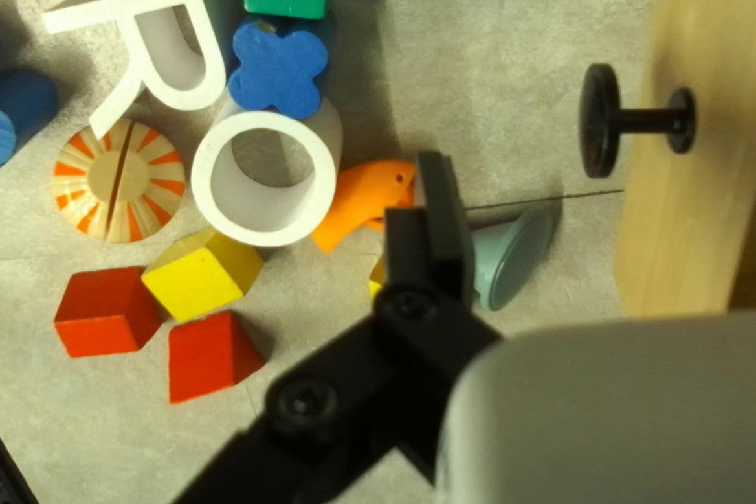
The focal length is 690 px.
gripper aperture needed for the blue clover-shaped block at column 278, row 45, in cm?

approx. 3.5 cm

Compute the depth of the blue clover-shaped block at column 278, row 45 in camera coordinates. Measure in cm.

approx. 26.5 cm

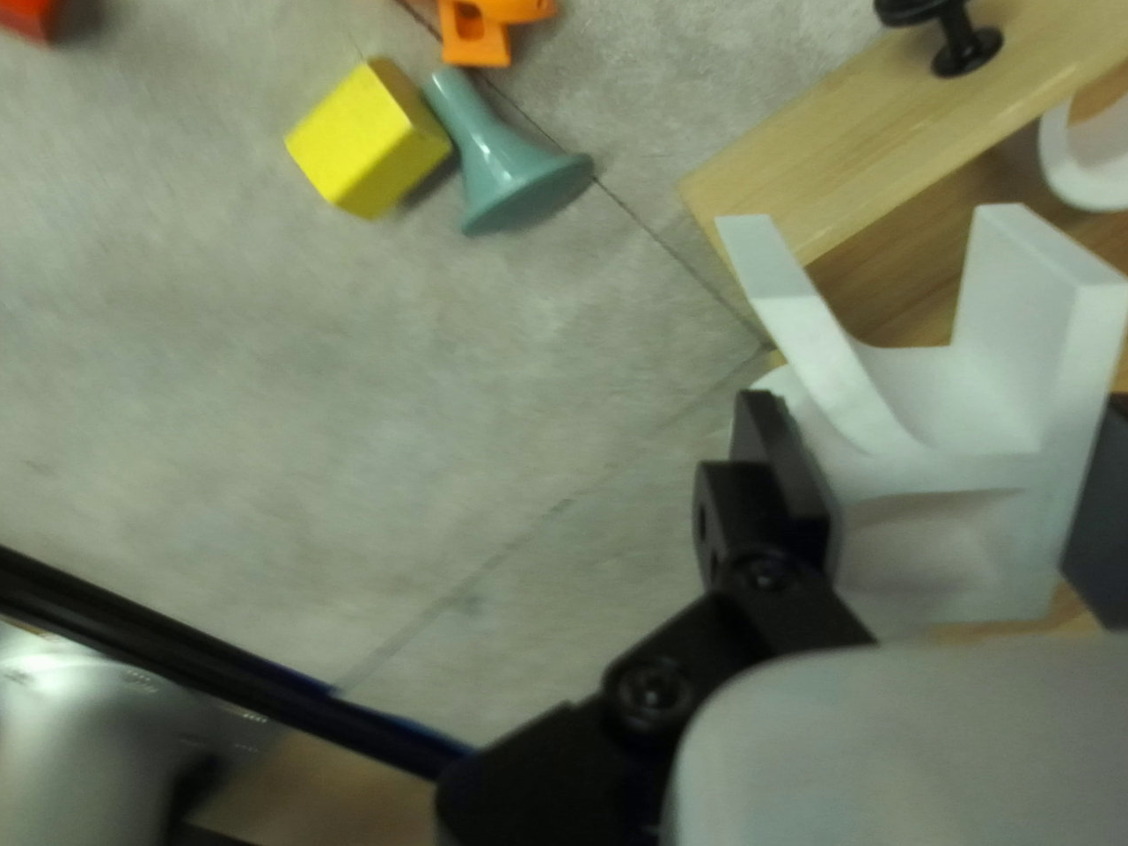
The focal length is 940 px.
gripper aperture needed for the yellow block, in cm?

approx. 4.7 cm

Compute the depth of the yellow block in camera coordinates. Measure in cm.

approx. 30.7 cm

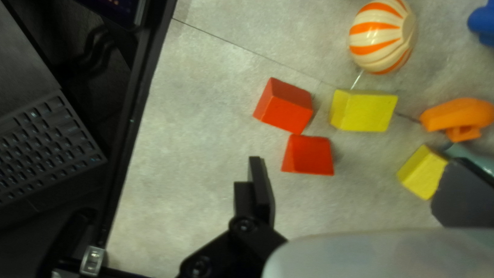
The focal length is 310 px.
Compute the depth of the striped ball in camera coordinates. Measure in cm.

approx. 21.9 cm

